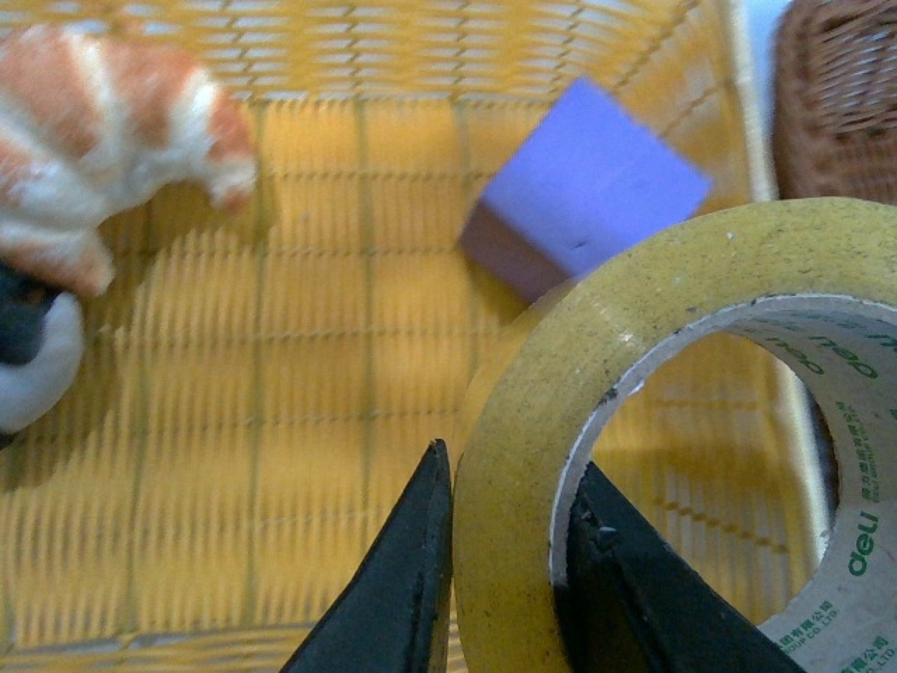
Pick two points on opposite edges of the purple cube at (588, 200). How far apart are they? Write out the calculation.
True span ≈ 7.3 cm
Edge pixels: (515, 289), (648, 129)
Apparent span = √((648 - 515)² + (289 - 129)²) = 208 px
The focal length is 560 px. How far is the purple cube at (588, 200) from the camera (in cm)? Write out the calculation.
Depth = focal length · true span / apparent span = 560 · 7.3 / 208 = 19.7 cm
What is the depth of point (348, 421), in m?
0.223
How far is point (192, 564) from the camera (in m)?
0.210
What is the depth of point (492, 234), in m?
0.196
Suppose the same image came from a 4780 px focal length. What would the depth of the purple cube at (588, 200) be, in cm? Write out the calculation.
Depth = focal length · true span / apparent span = 4780 · 7.3 / 208 = 167.8 cm
